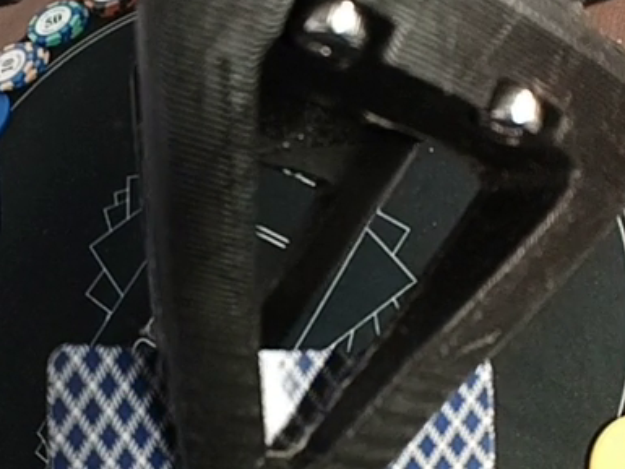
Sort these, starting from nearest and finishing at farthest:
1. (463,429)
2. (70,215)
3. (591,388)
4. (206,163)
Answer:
(206,163), (463,429), (591,388), (70,215)

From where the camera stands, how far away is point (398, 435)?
0.214 ft

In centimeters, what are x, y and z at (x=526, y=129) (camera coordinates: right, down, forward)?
(2.3, -1.2, 5.6)

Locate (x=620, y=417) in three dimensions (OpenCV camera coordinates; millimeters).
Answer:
(142, 80, 213)

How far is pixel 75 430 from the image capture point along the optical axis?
0.064 metres

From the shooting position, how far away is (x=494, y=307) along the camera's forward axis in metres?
0.063

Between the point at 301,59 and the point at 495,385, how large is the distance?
0.208 m

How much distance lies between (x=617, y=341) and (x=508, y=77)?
0.734 feet

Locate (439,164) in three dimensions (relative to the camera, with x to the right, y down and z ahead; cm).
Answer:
(6.4, -3.6, 27.0)

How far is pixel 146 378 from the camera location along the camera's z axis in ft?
0.224

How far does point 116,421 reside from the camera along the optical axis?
66 mm

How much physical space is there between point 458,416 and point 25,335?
0.789 feet

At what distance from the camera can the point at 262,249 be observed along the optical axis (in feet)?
0.846

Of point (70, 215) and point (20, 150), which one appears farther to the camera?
point (20, 150)

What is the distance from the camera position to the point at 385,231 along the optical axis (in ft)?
0.845

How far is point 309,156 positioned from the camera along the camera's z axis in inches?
4.67

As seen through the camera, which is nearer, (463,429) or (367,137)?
(463,429)

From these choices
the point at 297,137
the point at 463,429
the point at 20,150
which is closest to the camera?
the point at 463,429

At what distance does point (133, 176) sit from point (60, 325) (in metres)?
0.087

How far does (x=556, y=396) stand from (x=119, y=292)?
210 mm

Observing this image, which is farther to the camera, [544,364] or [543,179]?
[544,364]

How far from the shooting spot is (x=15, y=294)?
25.6 cm

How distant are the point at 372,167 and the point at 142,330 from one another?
0.540 ft
